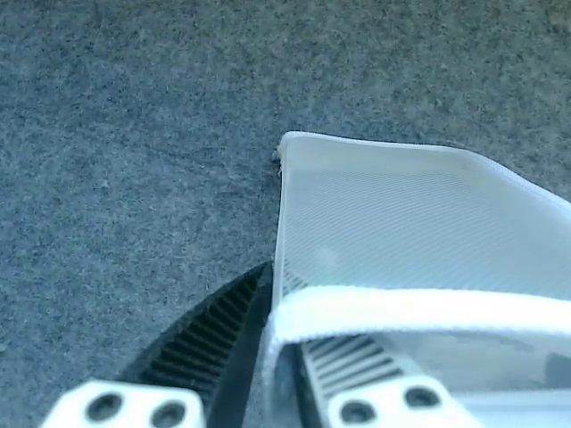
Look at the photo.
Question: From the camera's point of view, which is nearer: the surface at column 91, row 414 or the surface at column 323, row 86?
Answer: the surface at column 91, row 414

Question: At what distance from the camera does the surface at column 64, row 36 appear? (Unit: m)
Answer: ~0.292 meters

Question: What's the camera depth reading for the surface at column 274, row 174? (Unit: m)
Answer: ~0.279 meters

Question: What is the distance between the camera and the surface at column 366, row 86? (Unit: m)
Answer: ~0.282 meters

